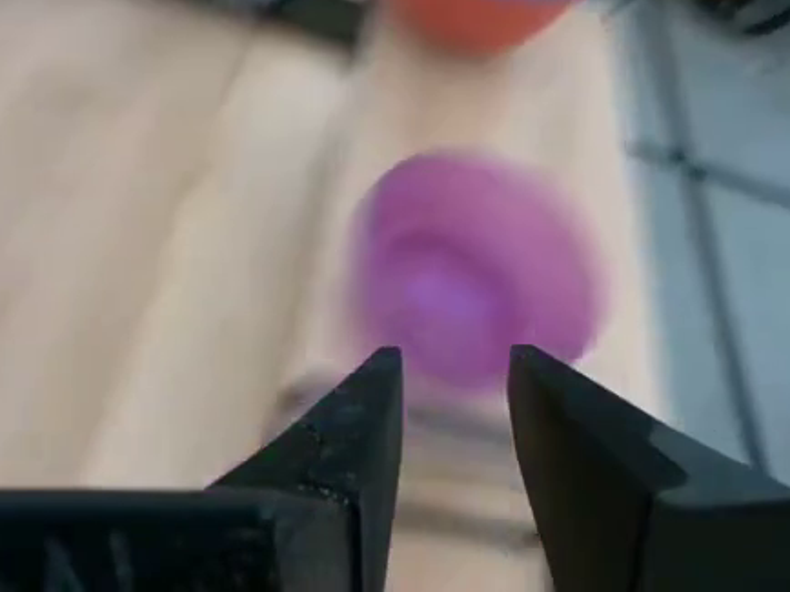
Q: From this photo, how wide is the purple bowl in cm? No need to be exact. Answer in JSON.
A: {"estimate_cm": 12}
Q: depth from camera for the purple bowl
I need it in cm. No need to be exact. Answer in JSON.
A: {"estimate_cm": 30}
